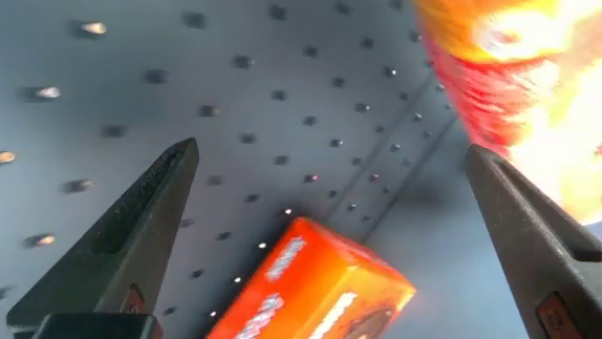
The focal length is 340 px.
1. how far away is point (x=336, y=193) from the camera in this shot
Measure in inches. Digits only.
8.7
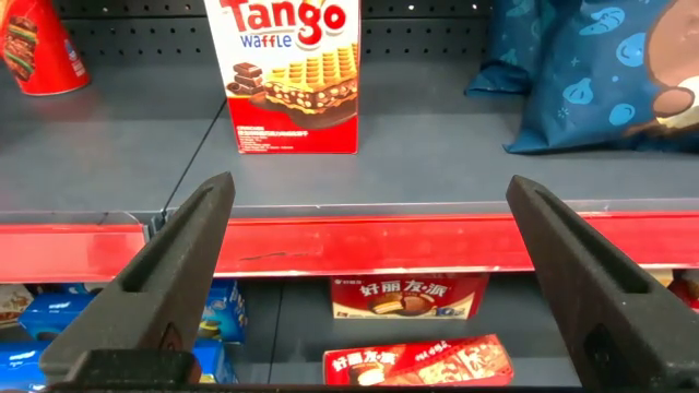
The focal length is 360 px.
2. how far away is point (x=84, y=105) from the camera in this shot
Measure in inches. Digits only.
15.5
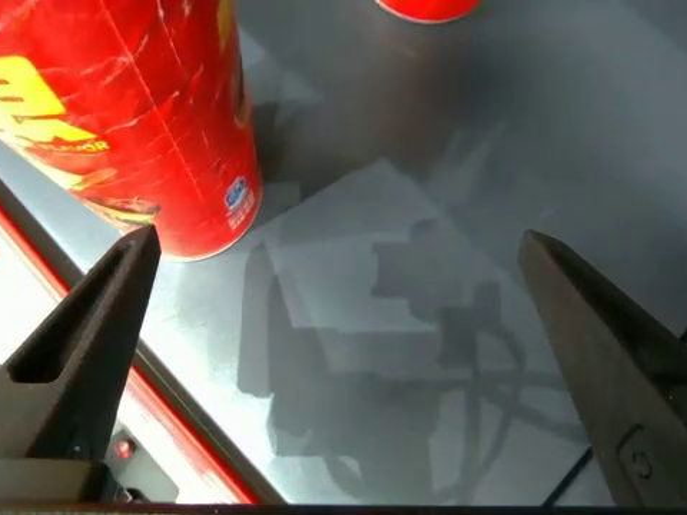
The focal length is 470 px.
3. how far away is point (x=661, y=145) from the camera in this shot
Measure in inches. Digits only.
10.1
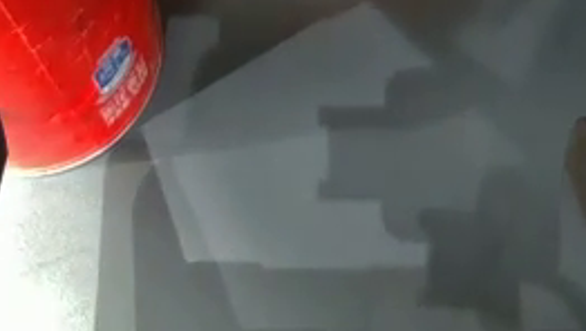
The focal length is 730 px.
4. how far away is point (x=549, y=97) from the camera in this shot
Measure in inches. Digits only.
8.5
